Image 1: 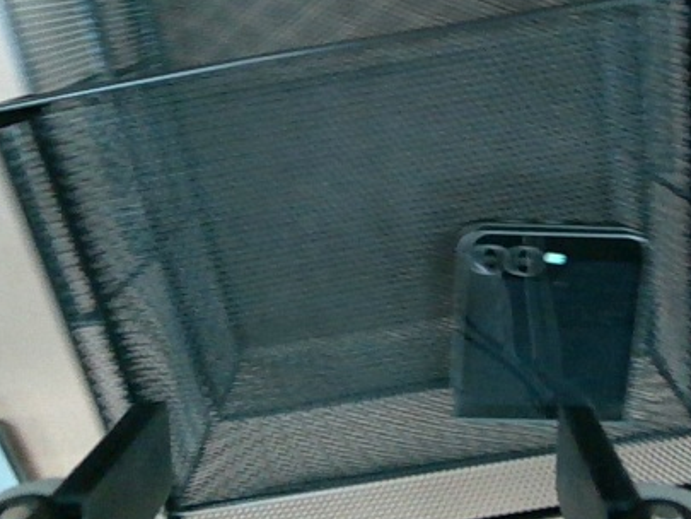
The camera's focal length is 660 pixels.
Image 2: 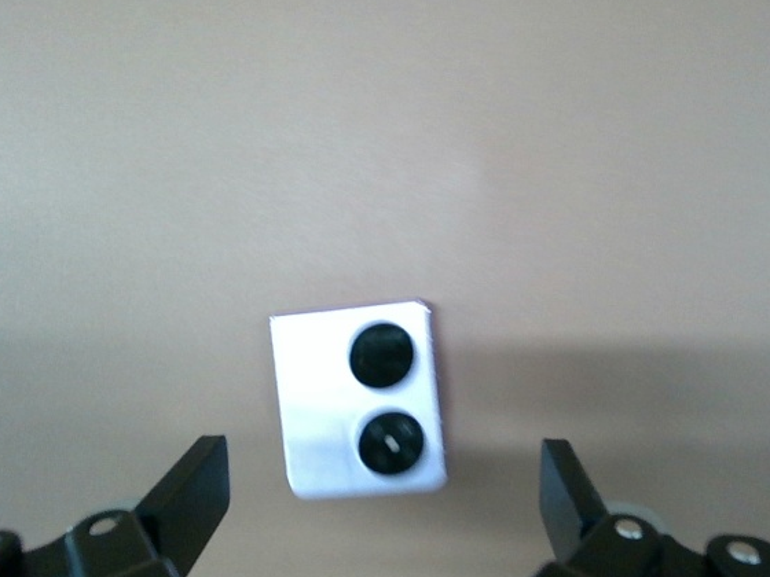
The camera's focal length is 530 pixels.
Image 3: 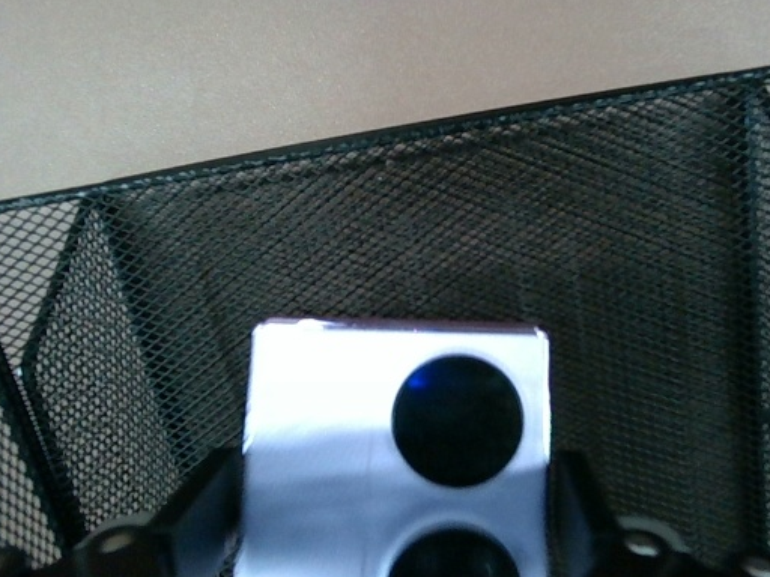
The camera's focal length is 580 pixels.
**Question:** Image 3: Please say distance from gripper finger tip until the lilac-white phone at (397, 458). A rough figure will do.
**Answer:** 1 inch

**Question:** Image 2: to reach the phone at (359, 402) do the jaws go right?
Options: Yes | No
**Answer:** No

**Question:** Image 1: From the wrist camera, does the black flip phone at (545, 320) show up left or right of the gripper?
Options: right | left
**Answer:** right

